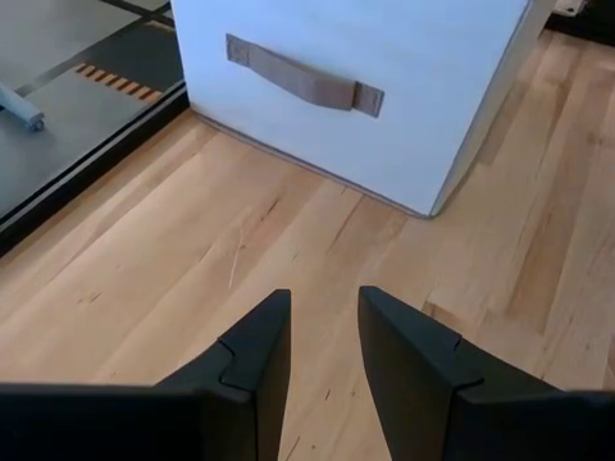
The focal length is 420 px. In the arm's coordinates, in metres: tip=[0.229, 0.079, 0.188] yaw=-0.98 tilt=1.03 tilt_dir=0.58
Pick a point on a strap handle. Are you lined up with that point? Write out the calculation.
Strap handle: pixel (304, 74)
Where the gripper would land if lowered straight down: below the picture
Offset right in the picture ≈ 0.008 m
Offset up in the picture ≈ 0.250 m
Picture right, in the arm's axes = (cos(yaw), sin(yaw)) = (cos(-0.98), sin(-0.98)) = (0.557, -0.830)
Picture up, in the arm's axes = (-sin(yaw), cos(yaw)) = (0.830, 0.557)
Move = offset right × picture right + offset up × picture up = 0.008 × (0.557, -0.830) + 0.250 × (0.830, 0.557) = (0.212, 0.133) m
Goal = tip + move = (0.229, 0.079) + (0.212, 0.133) = (0.441, 0.212) m
Distance to move = √(0.212² + 0.133²) = 0.250 m
Lined up (within 0.02 m)? 0.250 ≥ 0.02, so no
